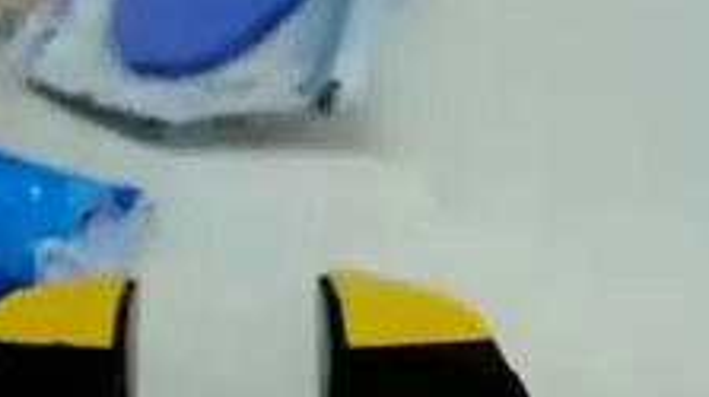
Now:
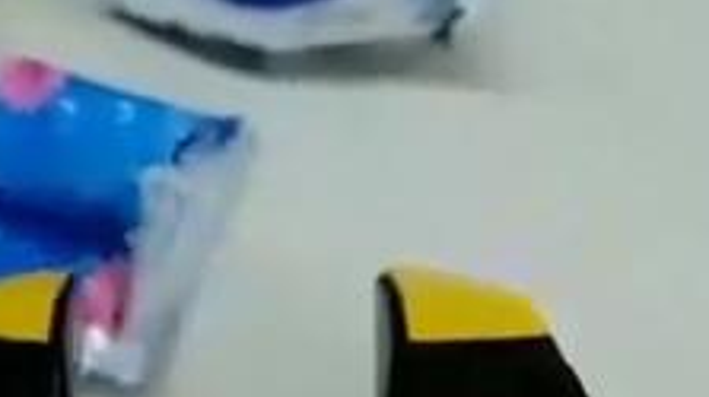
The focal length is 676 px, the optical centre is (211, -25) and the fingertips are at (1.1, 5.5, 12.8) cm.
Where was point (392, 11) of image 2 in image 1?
[279, 81]
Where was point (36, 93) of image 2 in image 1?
out of view
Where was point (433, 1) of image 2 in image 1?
[313, 72]
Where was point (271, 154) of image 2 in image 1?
[168, 224]
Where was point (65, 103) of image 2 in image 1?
out of view
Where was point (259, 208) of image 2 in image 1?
[155, 277]
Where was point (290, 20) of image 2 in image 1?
[188, 90]
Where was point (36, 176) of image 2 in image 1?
out of view
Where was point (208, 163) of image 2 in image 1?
[109, 234]
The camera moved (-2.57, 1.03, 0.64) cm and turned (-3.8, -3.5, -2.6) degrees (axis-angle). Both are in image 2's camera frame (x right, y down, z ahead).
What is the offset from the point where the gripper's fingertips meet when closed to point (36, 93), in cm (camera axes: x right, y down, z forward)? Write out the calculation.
In image 1: out of view, so can't triangulate
Depth by eye ≈ 27.9 cm
Right of the camera ≈ -7.5 cm
Down from the camera ≈ 5.1 cm
Offset = (right, down, depth) − fingertips = (-7.5, 5.1, 27.9) − (1.1, 5.5, 12.8) = (-8.6, -0.4, 15.1) cm
Between the fingers? no
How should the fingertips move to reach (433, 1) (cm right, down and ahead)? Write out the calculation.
In image 1: (313, 72)
Lens distortion: too large to triangulate
Depth by eye ≈ 21.0 cm
Right of the camera ≈ 7.2 cm
Down from the camera ≈ 0.8 cm
Offset = (right, down, depth) − fingertips = (7.2, 0.8, 21.0) − (1.1, 5.5, 12.8) = (6.1, -4.7, 8.2) cm
Between the fingers? no
